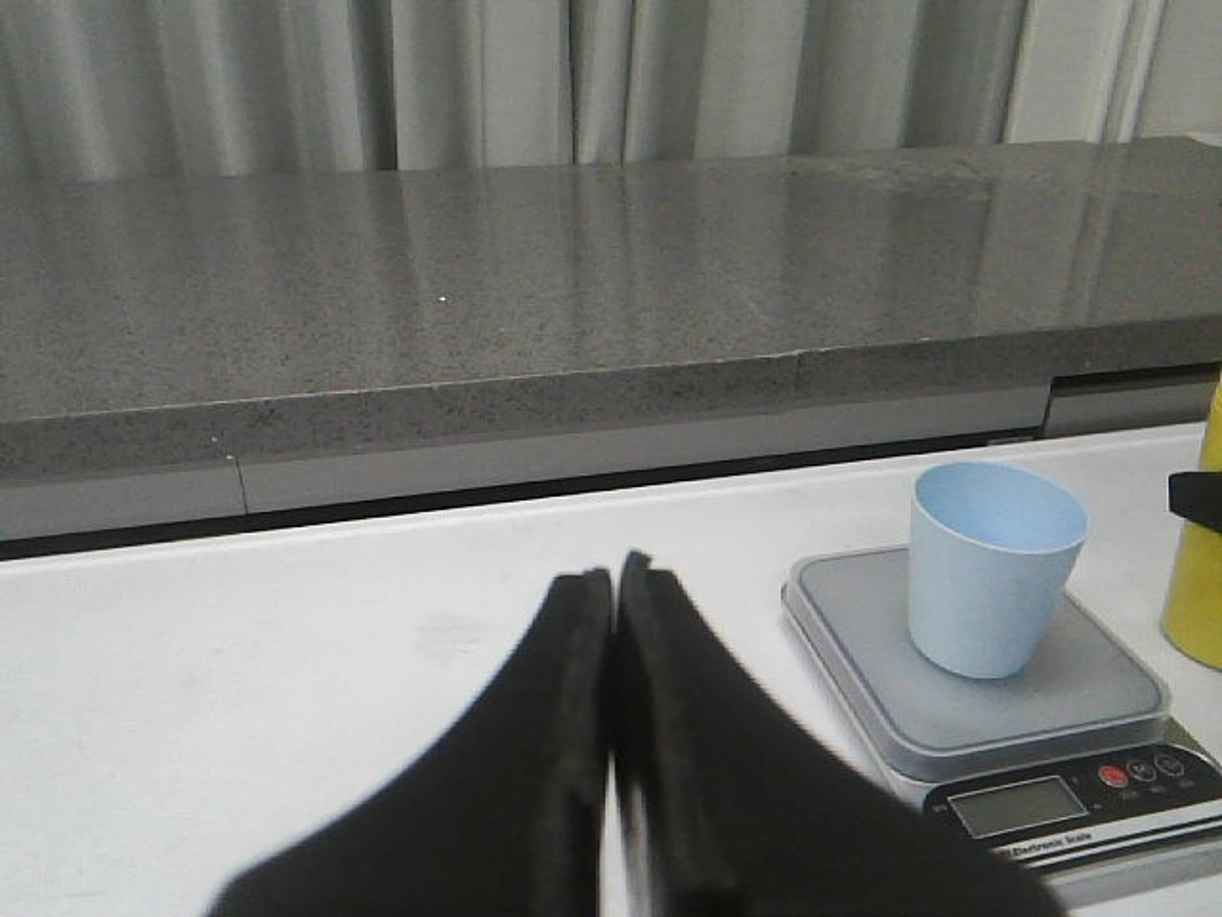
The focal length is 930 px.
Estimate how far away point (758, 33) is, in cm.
119.2
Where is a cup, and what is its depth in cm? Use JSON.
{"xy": [995, 612], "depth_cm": 41.9}
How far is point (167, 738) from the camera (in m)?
0.461
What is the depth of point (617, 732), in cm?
10.5
